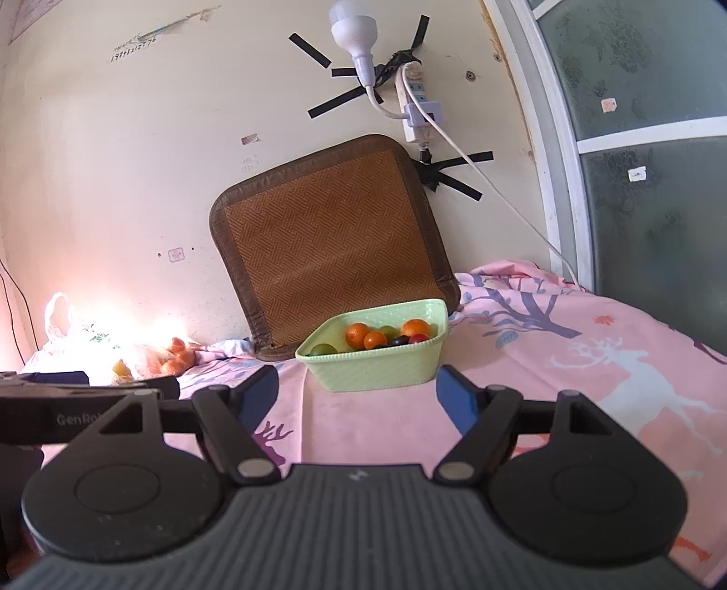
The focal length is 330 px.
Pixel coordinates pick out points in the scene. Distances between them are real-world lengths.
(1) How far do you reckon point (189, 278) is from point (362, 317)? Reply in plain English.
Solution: It's about 35.1 cm.
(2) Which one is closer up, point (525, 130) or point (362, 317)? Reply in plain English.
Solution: Point (362, 317).
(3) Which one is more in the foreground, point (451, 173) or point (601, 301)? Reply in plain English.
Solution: Point (601, 301) sits closer.
